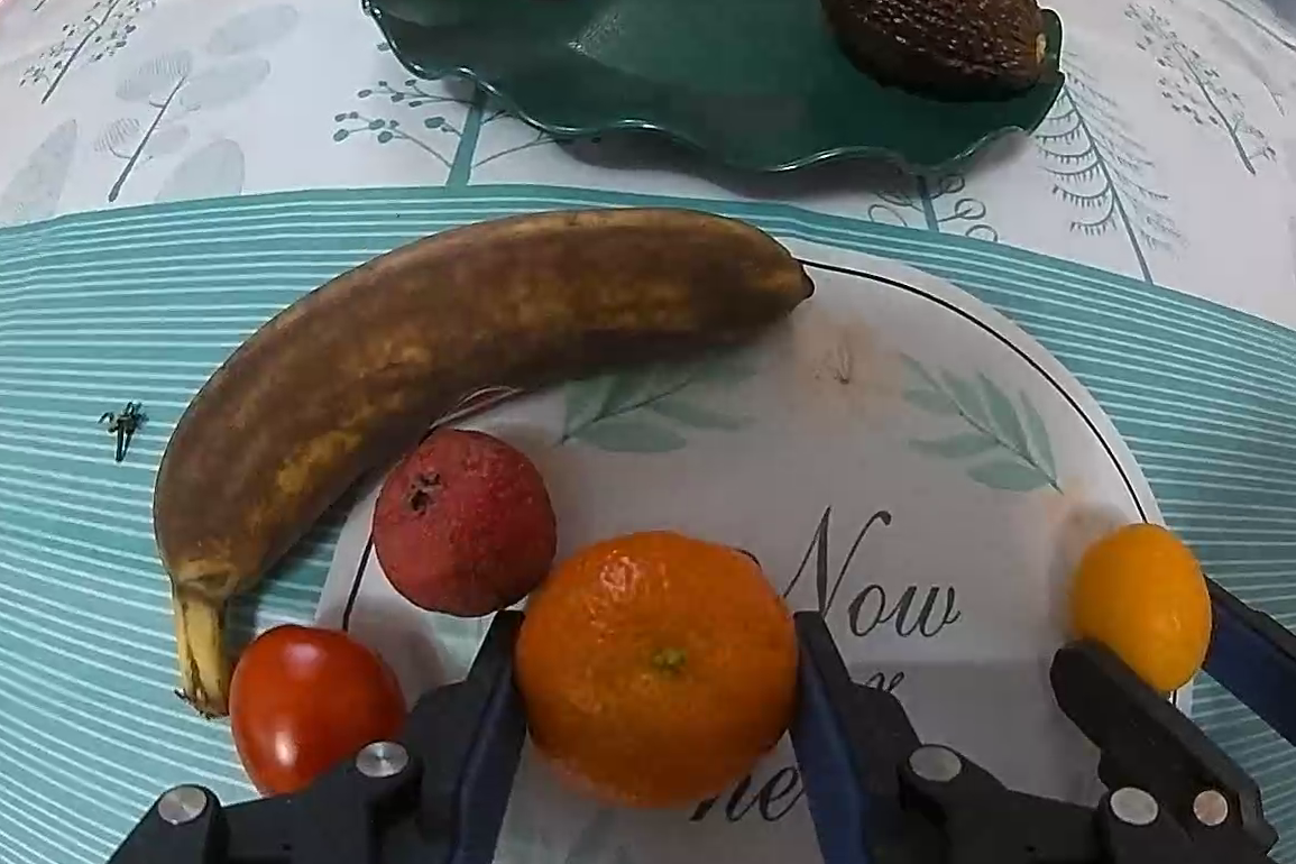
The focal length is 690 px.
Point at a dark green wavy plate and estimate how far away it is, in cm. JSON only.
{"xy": [709, 33], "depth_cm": 18.5}
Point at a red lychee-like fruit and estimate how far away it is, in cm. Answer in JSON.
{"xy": [463, 522], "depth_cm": 10.8}
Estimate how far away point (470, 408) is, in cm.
14.2
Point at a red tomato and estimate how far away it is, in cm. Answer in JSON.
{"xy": [311, 704], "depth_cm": 9.7}
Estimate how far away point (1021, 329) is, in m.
0.159
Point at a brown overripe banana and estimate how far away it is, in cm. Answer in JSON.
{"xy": [451, 360], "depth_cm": 11.8}
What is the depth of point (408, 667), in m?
0.124
